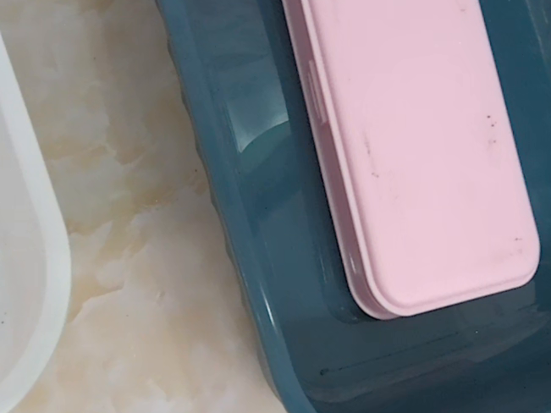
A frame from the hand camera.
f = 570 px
<question>How far away does the point at 253,81 sit from the point where this was shot? (in millimetres) Number only.</question>
<answer>284</answer>
<question>What's the distance between the point at 307,218 and the point at 163,206? (in millimetres) Number only.</question>
<answer>68</answer>
<question>Find the real distance, not the image one, between the point at 253,81 and the point at 92,333. (in millimetres) Number only.</question>
<answer>134</answer>
<question>I'd like to know which is nearer the camera: the point at 307,218 or the point at 92,333.</question>
<answer>point at 92,333</answer>
<question>What's the camera depth reading for the point at 351,392? (in millimetres) Number only.</question>
<answer>256</answer>
<question>Give the depth of the point at 163,206 relative to the camera. (in millimetres) Number only.</question>
<answer>261</answer>
<question>I want to know how far the point at 351,392 is from the point at 276,207. (in millimetres) Number only.</question>
<answer>87</answer>
<question>How far does the camera sit from the point at 276,207? (in millimetres) Number only.</question>
<answer>271</answer>
